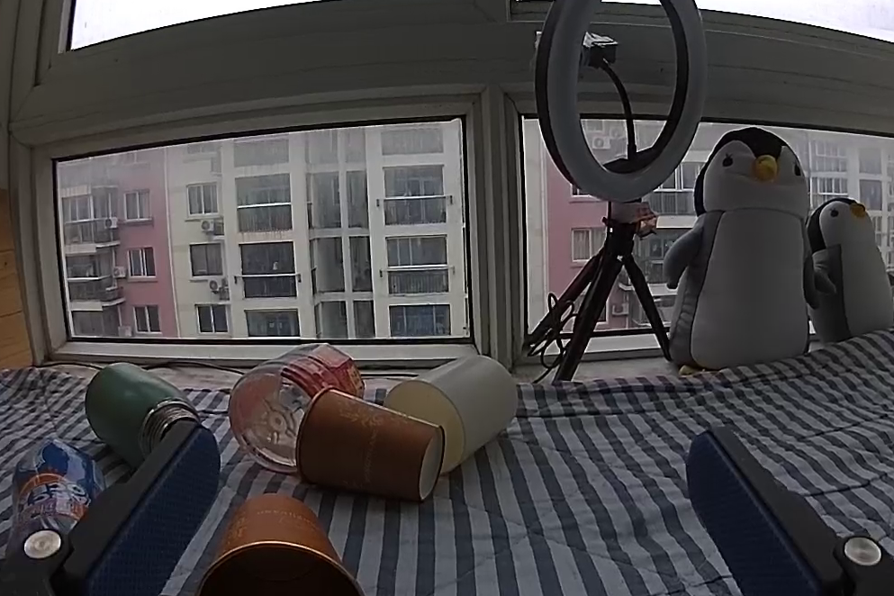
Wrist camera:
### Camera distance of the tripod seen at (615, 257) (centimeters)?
58.5 centimeters

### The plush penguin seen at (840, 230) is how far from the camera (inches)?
23.5 inches

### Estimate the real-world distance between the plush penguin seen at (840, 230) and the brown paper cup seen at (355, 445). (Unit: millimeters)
651 millimeters

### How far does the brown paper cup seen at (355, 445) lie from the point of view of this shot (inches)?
13.6 inches

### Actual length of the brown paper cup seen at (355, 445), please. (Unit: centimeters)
9.8 centimeters

